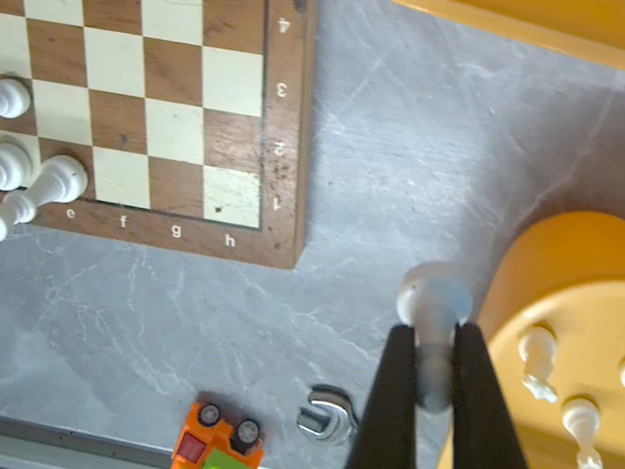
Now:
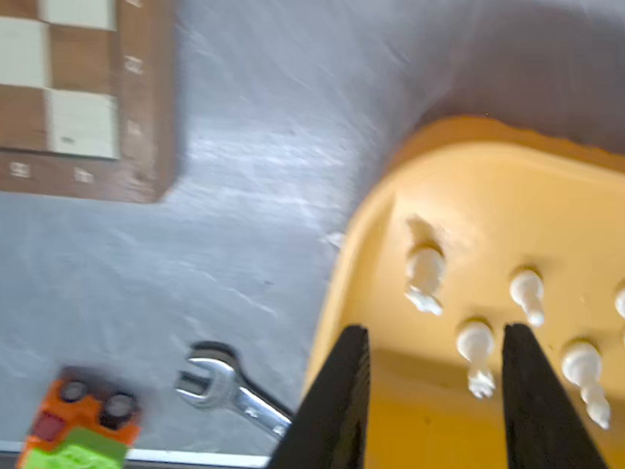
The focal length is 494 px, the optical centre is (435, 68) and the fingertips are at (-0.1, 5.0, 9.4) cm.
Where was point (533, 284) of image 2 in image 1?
out of view
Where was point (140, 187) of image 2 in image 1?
[278, 254]
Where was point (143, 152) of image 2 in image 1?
[283, 225]
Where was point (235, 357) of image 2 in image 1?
[350, 401]
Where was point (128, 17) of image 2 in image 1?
[275, 107]
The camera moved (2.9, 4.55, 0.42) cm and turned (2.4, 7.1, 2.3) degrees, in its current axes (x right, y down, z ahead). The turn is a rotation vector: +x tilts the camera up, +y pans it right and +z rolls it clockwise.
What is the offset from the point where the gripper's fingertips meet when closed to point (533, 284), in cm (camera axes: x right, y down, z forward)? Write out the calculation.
In image 1: out of view, so can't triangulate
Depth by eye: about 23.5 cm
Right of the camera: about 4.7 cm
Down from the camera: about 9.6 cm
Offset = (right, down, depth) - fingertips = (4.7, 9.6, 23.5) - (-0.1, 5.0, 9.4) = (4.8, 4.6, 14.1) cm
Between the fingers? no
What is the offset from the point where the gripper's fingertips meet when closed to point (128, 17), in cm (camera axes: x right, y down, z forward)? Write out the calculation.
In image 1: (275, 107)
Lens distortion: small
Corrected for the turn = (275, 107) rotated by (-2.4, -7.1, -2.3) degrees = (205, 138)
Disparity in y = 138 - 17 = 121 px
Pixels from centre = 138 - 68 = 70 px
Depth = (focal length * move down - pixels from centre * move ahead) / disparity = (494 * 4.55 - 70 * 0.42) / 121 = (2247.7 - 29.4) / 121 = 2218.3 / 121 = 18.3 cm
Right of the camera = (x - centre x) * depth / focal length = (128 - 435) * 18.3 / 494 = -11.4 cm
Down from the camera = (y - centre y) * depth / focal length = (17 - 68) * 18.3 / 494 = -1.9 cm
Offset = (right, down, depth) - fingertips = (-11.4, -1.9, 18.3) - (-0.1, 5.0, 9.4) = (-11.3, -6.9, 8.9) cm
Between the fingers? no
